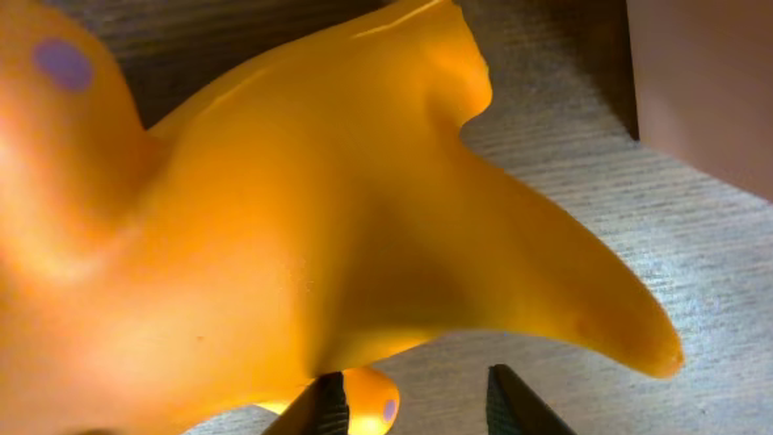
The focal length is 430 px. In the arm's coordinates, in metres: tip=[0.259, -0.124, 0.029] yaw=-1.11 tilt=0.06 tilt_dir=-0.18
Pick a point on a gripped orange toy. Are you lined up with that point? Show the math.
Gripped orange toy: at (252, 243)
Going straight down, the gripper lands at: (414, 290)
Gap right in the image: about -0.034 m
Gap up in the image: about 0.033 m
Image right, in the arm's axes = (cos(yaw), sin(yaw)) = (cos(-1.11), sin(-1.11)) = (0.445, -0.896)
Image up, in the arm's axes = (-sin(yaw), cos(yaw)) = (0.896, 0.445)
Move = gap right * image right + gap up * image up = -0.034 * (0.445, -0.896) + 0.033 * (0.896, 0.445) = (0.014, 0.045) m
Target = tip + move = (0.259, -0.124) + (0.014, 0.045) = (0.273, -0.079) m
Length of the move = sqrt(0.014^2 + 0.045^2) = 0.047 m
Lined up (within 0.02 m)? 0.047 >= 0.02, so no
